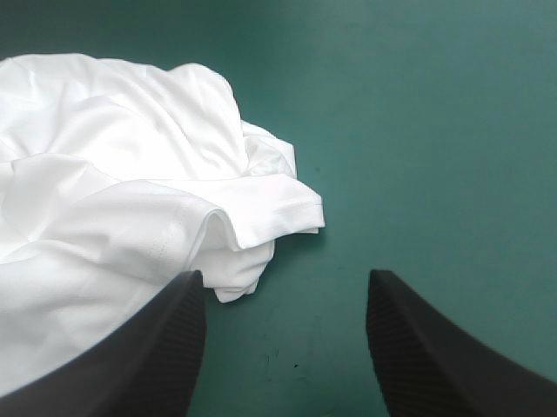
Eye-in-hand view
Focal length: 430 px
- Can you tell how far point [70, 145] is from the camera?
- 339 mm
- From where the camera sits, does point [334, 343] lie nearer than point [260, 76]?
- yep
- Is point [255, 55] nearer than 200 mm to the camera or not?
- nope
- Along the viewing direction, how far away is point [196, 144]?
- 340 mm
- Depth to point [426, 12], please.
- 379 mm
